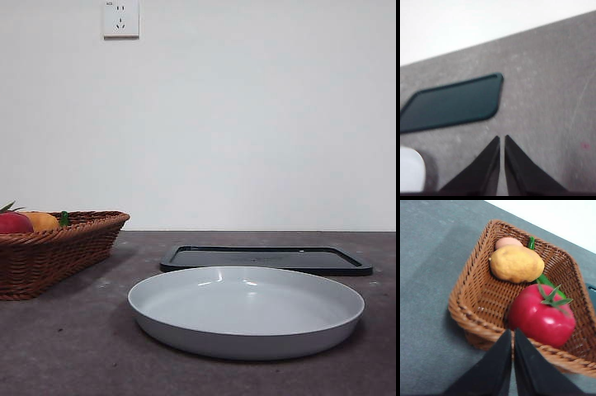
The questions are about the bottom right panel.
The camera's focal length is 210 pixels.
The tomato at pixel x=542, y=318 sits 11.5 cm from the gripper's fingertips.
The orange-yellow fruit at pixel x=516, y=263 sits 21.8 cm from the gripper's fingertips.
